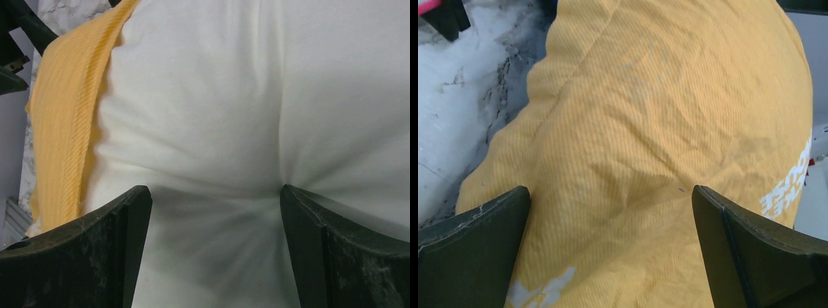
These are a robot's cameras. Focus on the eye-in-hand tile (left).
The left/right displacement of the bare pillow seen at [259, 102] relative to the tool tip is 2.2 cm right.
The approach depth from the fingertips to the bare pillow seen at [259, 102] is about 2.5 cm.
